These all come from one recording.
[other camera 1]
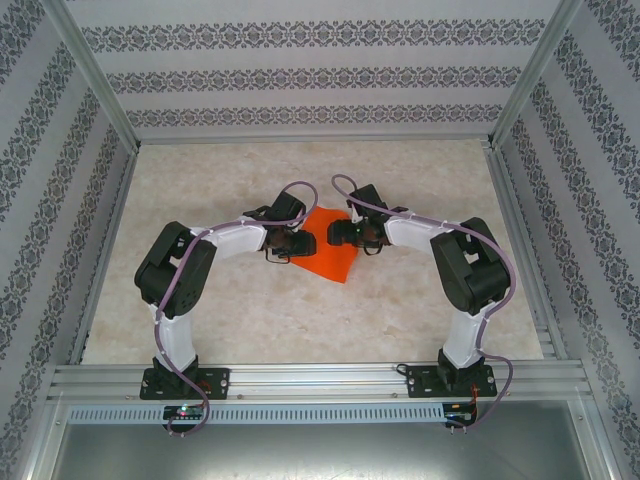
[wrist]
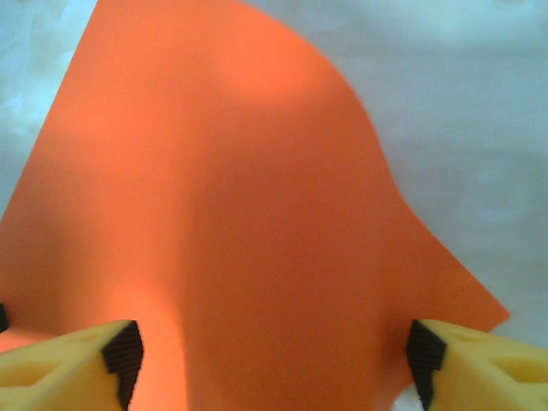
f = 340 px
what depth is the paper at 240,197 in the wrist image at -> approximately 11.1 cm
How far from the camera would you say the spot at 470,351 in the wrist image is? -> approximately 7.1 cm
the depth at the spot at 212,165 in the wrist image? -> approximately 11.3 cm
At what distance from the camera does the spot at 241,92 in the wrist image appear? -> approximately 10.9 cm
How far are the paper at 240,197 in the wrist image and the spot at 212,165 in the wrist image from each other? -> approximately 1.5 cm
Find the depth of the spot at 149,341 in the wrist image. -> approximately 12.5 cm
